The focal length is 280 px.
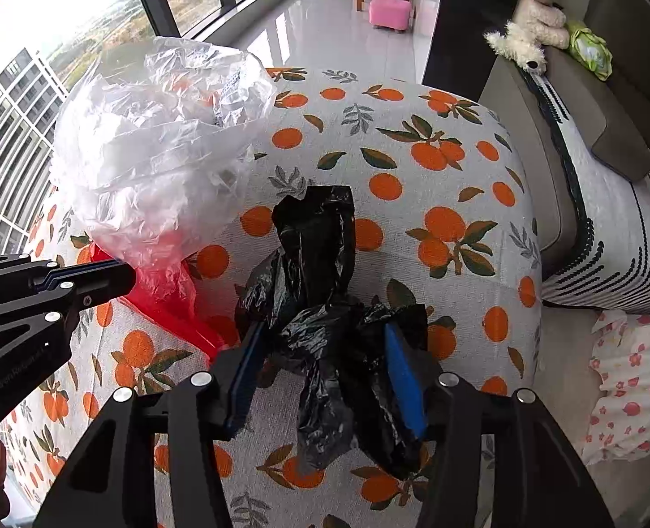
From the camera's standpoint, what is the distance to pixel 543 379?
623 millimetres

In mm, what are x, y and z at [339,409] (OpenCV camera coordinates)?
(5, 48, 81)

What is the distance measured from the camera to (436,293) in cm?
13.9

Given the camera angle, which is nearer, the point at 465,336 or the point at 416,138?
the point at 465,336

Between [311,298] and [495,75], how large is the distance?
1059 mm

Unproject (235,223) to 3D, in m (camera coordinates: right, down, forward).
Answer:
(-0.053, -0.024, 0.156)

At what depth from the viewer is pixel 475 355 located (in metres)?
0.127

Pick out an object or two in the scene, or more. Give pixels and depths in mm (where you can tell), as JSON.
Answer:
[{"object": "tablecloth", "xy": [437, 159], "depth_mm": 169}, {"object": "crumpled black plastic bag", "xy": [320, 310], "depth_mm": 107}, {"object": "striped cover", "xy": [615, 221]}]

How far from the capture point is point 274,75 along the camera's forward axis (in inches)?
8.27

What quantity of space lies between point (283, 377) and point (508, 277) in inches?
5.54

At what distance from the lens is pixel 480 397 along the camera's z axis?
0.063 metres

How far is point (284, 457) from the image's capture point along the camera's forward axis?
0.374ft

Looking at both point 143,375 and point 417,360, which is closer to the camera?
point 417,360

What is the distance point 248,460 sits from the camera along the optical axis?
0.113m

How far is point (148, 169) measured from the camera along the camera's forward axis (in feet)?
0.258

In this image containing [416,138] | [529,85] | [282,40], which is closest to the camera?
[416,138]

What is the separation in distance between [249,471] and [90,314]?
0.494 ft

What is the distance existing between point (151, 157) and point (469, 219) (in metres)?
0.169
